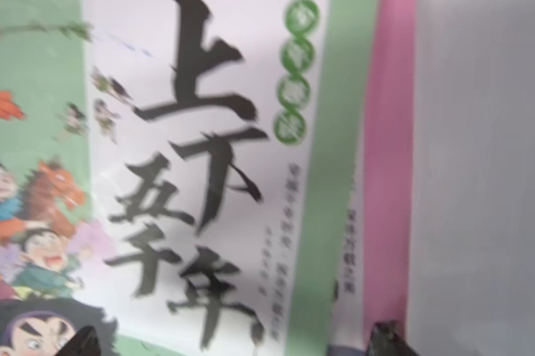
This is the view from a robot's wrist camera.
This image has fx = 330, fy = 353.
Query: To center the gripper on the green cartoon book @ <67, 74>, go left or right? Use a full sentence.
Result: To reach the green cartoon book @ <67, 74>, the hand has to go left.
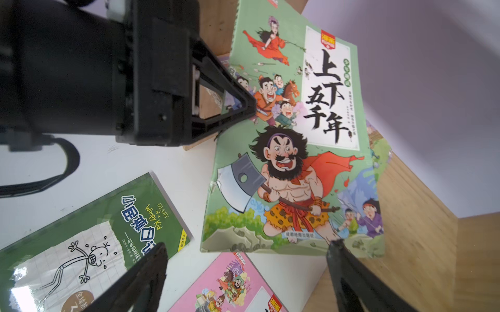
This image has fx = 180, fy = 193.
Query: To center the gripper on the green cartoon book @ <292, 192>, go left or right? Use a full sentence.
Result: To reach the green cartoon book @ <292, 192>, the hand has to go right.
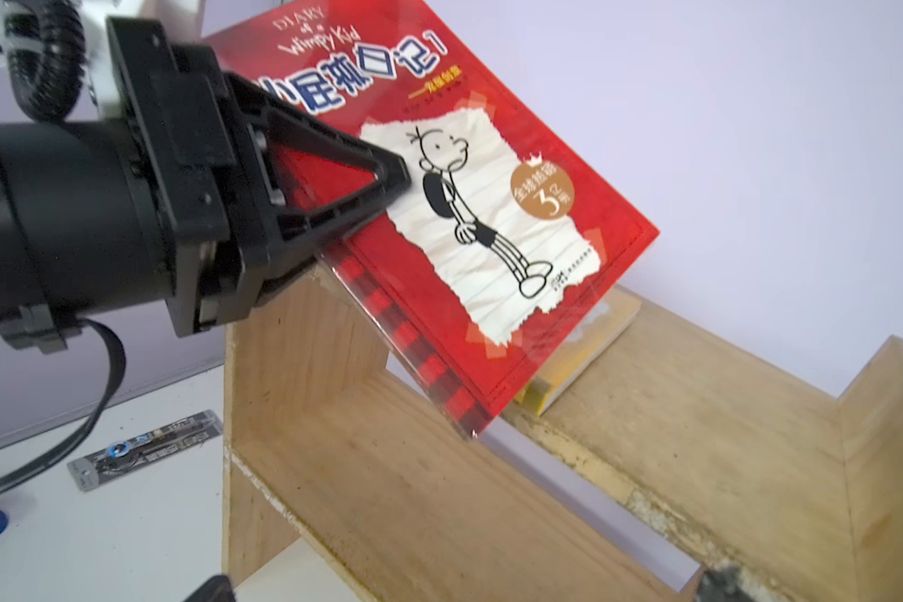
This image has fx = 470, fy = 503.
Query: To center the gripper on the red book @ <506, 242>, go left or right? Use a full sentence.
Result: To reach the red book @ <506, 242>, the hand has to go right.
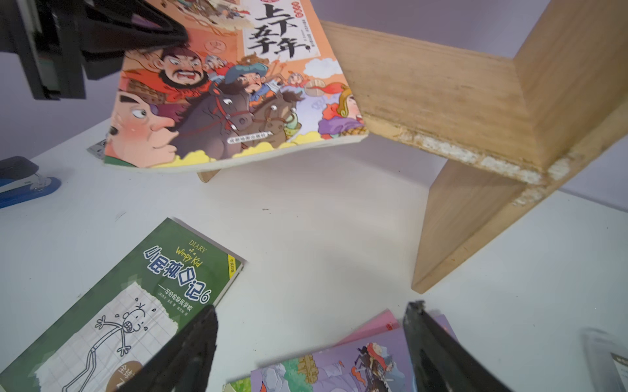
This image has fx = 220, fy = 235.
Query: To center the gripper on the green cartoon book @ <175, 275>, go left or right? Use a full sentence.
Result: To reach the green cartoon book @ <175, 275>, the hand has to go left.
